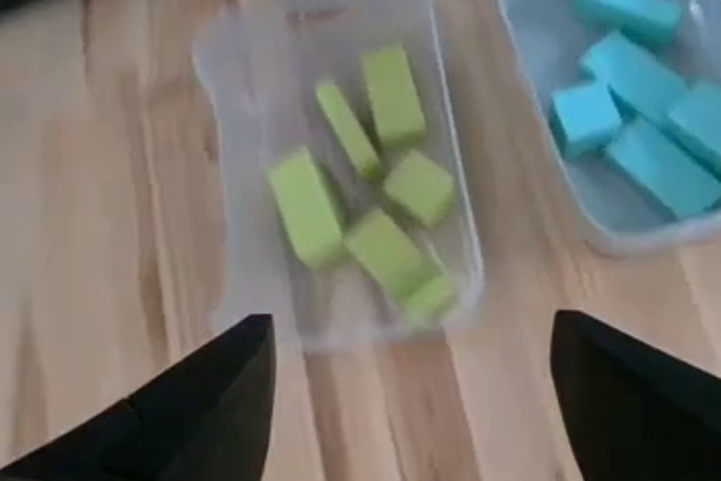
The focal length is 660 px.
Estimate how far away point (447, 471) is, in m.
0.36
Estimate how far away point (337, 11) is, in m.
0.39
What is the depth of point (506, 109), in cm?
40.9
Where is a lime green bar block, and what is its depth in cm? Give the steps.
Position in the image: (302, 194)
Edges: (287, 158), (329, 262)
Span in the image = sqrt((329 - 287)**2 + (262 - 158)**2) = 112 px
True span ~ 6.8 cm
Depth = focal length * true span / span in the image = 660 * 6.8 / 112 = 40.1 cm
